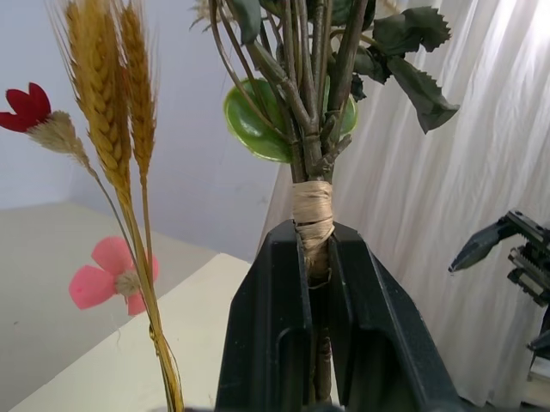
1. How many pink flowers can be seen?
There is one pink flower.
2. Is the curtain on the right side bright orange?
No, the curtain is a pale, whitish color.
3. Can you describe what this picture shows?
A black gripper holds a bundle of stems with green leaves wrapped in twine, next to golden wheat ears and red and pink flowers, with a pale curtain and another dark mechanical device in the background.
4. Distance of the twine wrap at column 314, row 207 from the lens?
3.5 inches.
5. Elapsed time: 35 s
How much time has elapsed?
35 seconds
